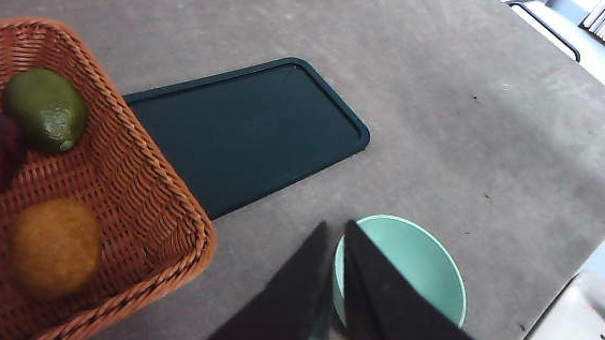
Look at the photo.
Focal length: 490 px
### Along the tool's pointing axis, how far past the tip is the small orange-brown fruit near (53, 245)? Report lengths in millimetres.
Something like 167mm.

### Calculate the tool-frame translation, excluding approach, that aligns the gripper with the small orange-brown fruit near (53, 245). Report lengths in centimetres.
You'd move 18.9cm to the left and 12.0cm down.

